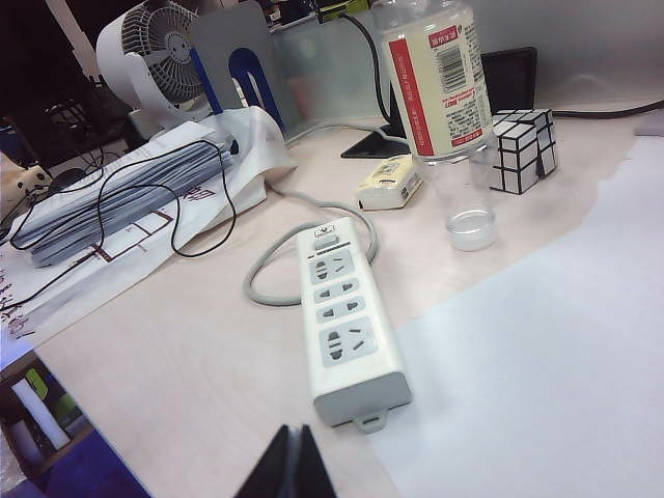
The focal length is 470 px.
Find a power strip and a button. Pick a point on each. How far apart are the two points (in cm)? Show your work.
Power strip: pixel (343, 319), depth ≈ 31.2 cm
Button: pixel (326, 239), depth ≈ 40.4 cm
Difference in the image plane ≈ 5.6 cm
Depth difference = 40.4 − 31.2 = 9.2 cm
Straight-line distance = √(difference in the image plane² + depth difference²) = √(5.6² + 9.2²) = 10.8 cm
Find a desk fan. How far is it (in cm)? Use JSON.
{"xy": [146, 53], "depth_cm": 91.0}
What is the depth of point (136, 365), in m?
0.417
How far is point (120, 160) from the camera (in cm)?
81.1
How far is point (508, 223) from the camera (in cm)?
41.1
